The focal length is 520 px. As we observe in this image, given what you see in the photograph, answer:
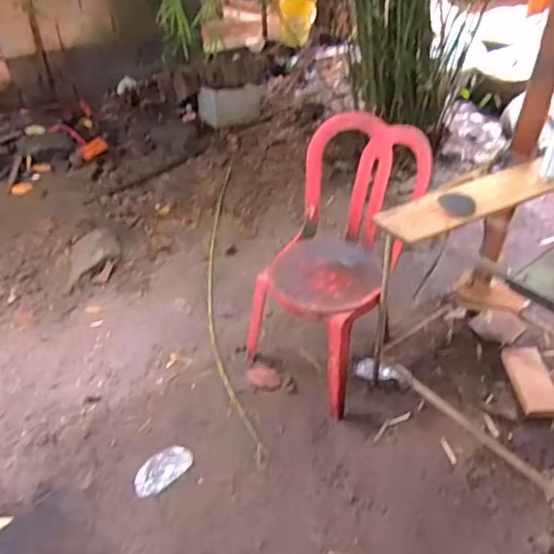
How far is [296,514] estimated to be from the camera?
65.49 inches

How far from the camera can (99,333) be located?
241.5cm

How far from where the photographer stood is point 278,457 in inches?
71.81

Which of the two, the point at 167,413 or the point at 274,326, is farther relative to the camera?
the point at 274,326

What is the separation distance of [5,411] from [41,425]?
28.8 cm

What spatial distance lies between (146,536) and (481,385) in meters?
1.33

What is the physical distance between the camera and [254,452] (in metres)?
1.85

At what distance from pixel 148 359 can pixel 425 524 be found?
4.186ft

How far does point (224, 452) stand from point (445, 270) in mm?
1597

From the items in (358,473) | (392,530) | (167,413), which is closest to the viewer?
(392,530)

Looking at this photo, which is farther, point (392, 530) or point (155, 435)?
point (155, 435)

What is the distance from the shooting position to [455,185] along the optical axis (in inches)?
63.27

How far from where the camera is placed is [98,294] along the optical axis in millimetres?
2774

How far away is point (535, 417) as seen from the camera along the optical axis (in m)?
1.87

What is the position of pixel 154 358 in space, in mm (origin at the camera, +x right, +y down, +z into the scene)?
(-539, 356, 2264)

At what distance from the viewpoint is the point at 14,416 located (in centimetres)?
207.4

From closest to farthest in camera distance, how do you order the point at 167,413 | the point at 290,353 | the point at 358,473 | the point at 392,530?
1. the point at 392,530
2. the point at 358,473
3. the point at 167,413
4. the point at 290,353

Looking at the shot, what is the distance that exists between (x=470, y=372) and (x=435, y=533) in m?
0.71

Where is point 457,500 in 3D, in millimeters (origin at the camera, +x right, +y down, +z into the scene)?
(577, 716, 1653)

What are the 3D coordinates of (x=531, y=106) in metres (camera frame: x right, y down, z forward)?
(0.844, -0.565, 1.713)

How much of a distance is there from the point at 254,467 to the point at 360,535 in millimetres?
420

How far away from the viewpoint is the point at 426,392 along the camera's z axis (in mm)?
1818

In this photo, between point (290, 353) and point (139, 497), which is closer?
point (139, 497)
